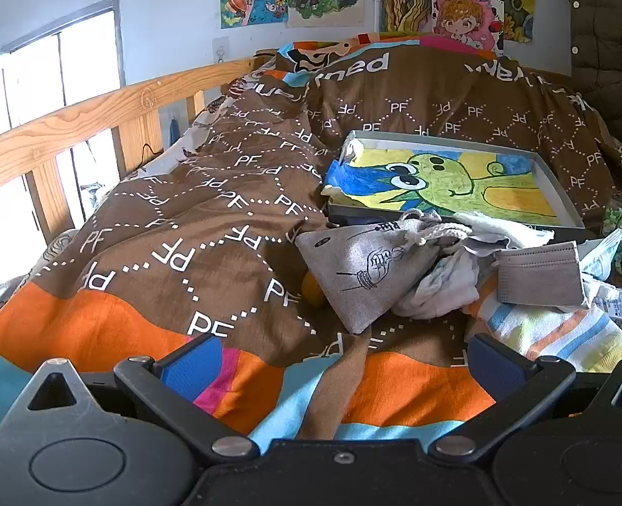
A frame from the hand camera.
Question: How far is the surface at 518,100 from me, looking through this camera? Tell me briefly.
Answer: Maybe 0.684 m.

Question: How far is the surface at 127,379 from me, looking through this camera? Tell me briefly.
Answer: Maybe 0.084 m.

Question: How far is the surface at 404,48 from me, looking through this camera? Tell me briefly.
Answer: Maybe 0.783 m.

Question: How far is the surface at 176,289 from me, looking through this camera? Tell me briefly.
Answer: Maybe 0.293 m.

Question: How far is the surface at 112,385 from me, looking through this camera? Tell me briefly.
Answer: Maybe 0.086 m.

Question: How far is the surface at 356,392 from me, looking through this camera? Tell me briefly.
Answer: Maybe 0.252 m.

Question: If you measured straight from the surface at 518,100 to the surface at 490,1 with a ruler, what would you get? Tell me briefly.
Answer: Roughly 0.570 m in a straight line.

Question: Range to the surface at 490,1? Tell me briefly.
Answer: Close to 0.941 m.

